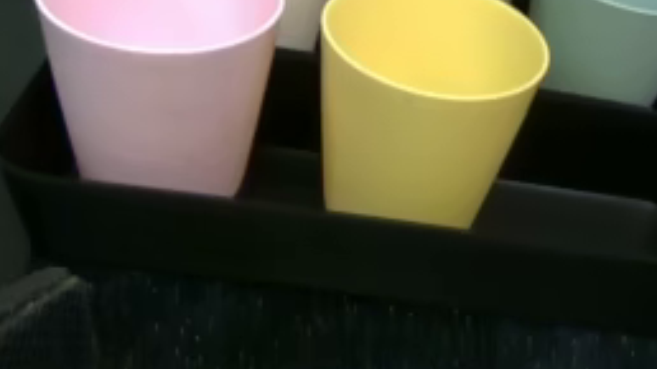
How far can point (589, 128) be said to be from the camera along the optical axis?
0.332 m

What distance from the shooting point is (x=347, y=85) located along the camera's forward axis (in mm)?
257

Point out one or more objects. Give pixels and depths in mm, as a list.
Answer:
- pale pink plastic cup [159, 57]: 244 mm
- yellow plastic cup [429, 95]: 244 mm
- black plastic tray [411, 263]: 278 mm

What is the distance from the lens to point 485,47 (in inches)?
11.73

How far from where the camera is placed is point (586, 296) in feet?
0.920

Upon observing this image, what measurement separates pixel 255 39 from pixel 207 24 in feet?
0.178

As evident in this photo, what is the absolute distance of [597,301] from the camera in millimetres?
282

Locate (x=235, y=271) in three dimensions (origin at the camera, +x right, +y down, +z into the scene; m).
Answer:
(-0.030, 0.028, 0.289)

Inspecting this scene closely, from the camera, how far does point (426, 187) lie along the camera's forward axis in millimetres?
272

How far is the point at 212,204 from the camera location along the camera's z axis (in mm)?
266

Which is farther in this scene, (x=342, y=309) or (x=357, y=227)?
(x=342, y=309)

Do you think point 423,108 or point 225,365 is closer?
point 423,108

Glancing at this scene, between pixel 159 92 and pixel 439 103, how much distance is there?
0.084 metres

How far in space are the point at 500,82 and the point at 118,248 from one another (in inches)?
5.56

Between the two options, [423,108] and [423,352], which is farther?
[423,352]

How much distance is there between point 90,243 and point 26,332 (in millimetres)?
198

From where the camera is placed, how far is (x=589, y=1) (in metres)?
0.314

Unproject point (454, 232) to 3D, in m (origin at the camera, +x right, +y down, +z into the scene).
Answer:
(0.041, 0.015, 0.267)
